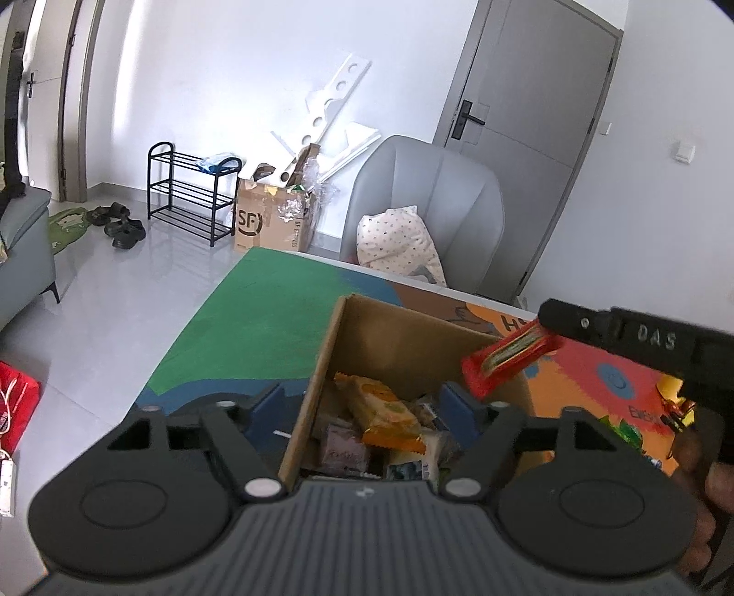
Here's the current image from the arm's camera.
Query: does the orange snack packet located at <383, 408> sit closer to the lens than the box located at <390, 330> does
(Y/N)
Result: Y.
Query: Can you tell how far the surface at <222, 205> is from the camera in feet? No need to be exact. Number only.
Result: 6
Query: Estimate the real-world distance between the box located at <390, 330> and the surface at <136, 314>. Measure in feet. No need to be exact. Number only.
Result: 5
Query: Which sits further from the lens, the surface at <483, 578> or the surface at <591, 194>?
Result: surface at <591, 194>
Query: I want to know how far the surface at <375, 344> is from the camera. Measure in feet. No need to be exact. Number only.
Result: 1
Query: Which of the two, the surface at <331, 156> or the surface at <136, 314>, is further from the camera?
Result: surface at <331, 156>
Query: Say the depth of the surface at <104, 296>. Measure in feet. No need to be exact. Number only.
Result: 4
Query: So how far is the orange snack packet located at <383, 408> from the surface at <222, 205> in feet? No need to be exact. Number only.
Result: 6
